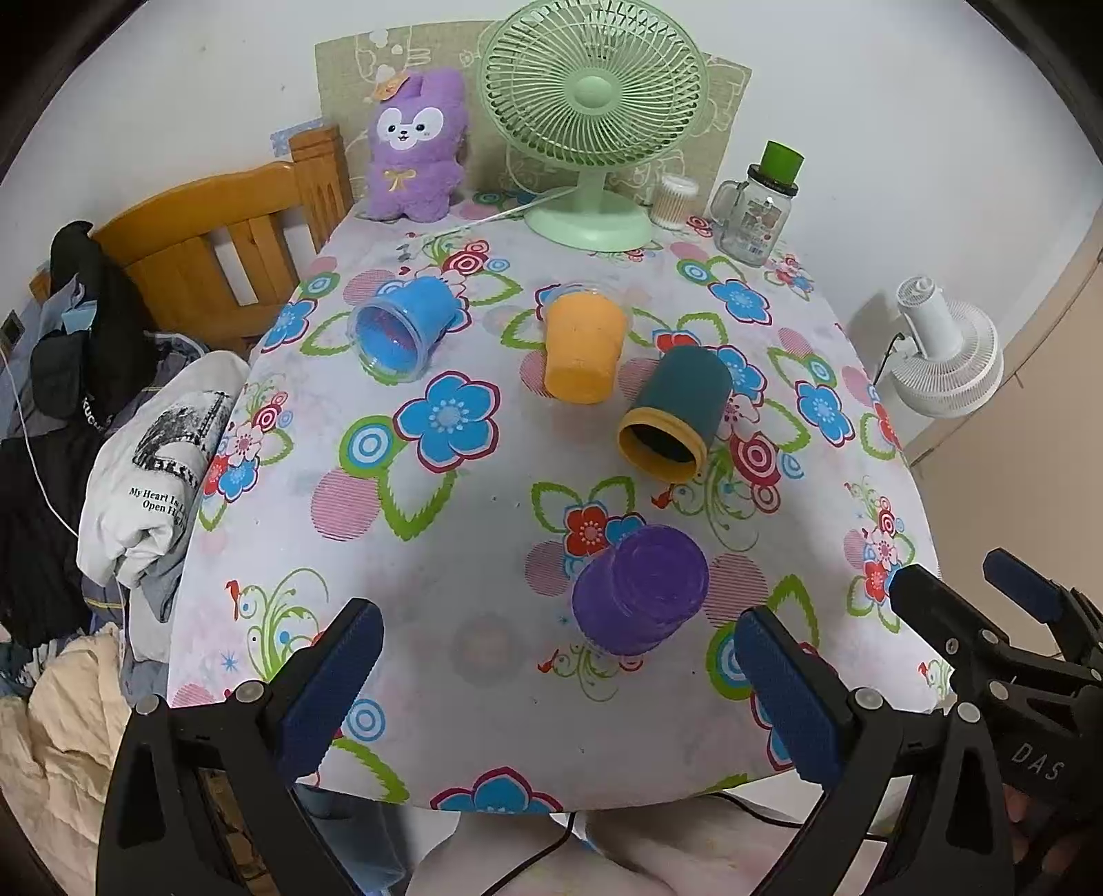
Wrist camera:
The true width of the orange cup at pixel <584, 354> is six centimetres.
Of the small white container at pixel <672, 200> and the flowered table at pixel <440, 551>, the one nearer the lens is the flowered table.
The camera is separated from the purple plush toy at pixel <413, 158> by forty centimetres.
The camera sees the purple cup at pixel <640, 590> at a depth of twenty centimetres.
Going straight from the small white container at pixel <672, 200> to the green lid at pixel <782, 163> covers seventeen centimetres.
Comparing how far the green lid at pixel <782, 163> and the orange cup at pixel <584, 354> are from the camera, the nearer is the orange cup.
